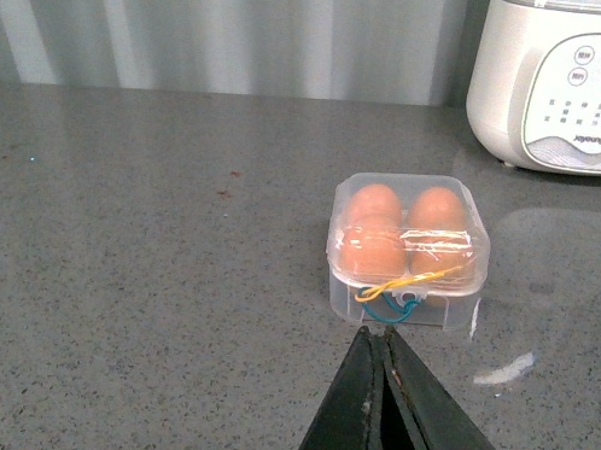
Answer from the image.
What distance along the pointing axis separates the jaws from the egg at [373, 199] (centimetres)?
~22.0 cm

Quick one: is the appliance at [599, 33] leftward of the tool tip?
no

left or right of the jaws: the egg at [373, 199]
right

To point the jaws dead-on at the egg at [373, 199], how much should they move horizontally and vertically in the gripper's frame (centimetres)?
2.3 cm right, then 6.9 cm down

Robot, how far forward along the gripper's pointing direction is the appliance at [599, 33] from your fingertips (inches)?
~14.9 in

